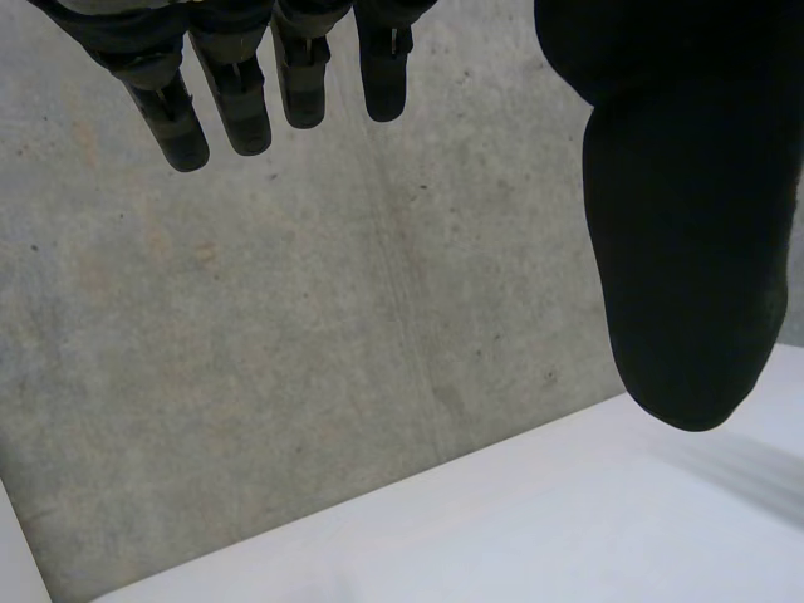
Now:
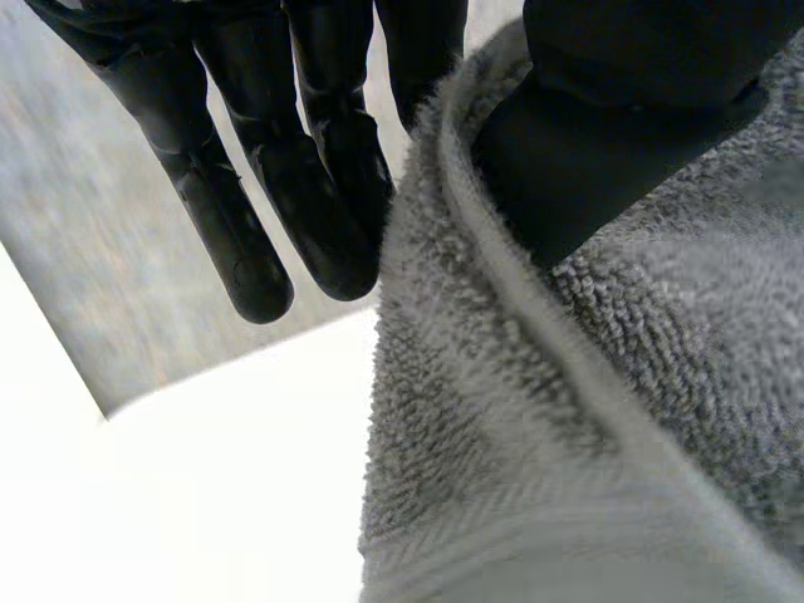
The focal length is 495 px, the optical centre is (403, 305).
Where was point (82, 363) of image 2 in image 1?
[46, 561]
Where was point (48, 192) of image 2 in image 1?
[41, 395]
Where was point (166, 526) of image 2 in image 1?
out of view
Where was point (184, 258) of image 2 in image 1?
[162, 454]
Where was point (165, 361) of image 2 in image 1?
[131, 556]
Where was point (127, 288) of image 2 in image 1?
[103, 484]
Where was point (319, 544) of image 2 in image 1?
out of view
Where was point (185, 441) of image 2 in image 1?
out of view
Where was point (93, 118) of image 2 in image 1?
[93, 329]
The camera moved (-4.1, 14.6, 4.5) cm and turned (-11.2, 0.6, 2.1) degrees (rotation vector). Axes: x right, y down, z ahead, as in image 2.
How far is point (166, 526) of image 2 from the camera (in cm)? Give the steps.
Match in image 1: out of view, so can't triangulate
Depth ≈ 42.3 cm
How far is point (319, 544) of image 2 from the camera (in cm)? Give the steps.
Match in image 1: out of view, so can't triangulate
Depth ≈ 38.0 cm
